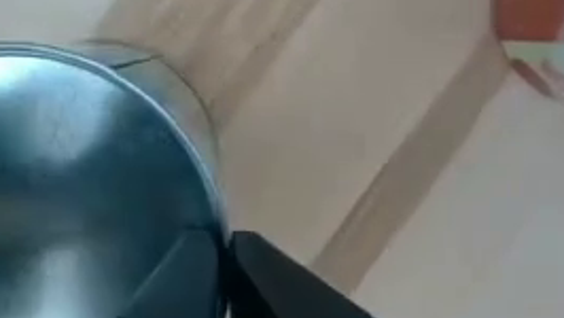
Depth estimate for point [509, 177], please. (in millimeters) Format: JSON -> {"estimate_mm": 213}
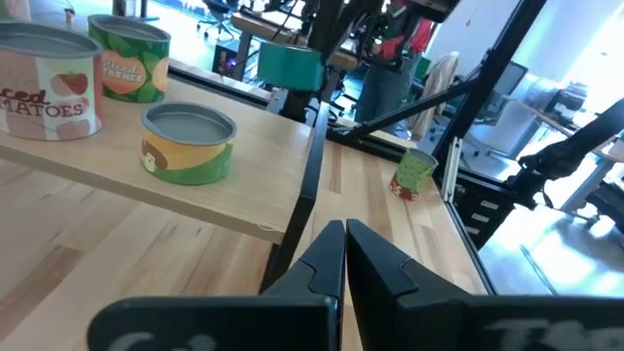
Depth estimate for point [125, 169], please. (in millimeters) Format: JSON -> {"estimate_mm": 211}
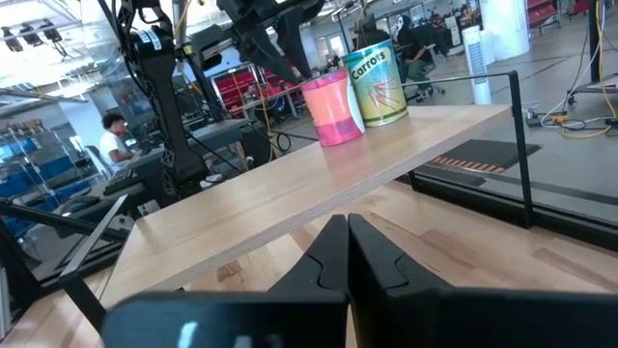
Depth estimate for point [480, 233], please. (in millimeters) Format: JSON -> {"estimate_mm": 384}
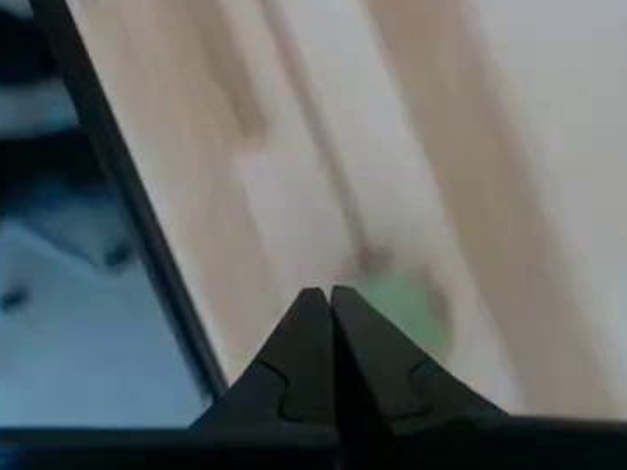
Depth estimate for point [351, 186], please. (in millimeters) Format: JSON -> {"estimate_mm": 265}
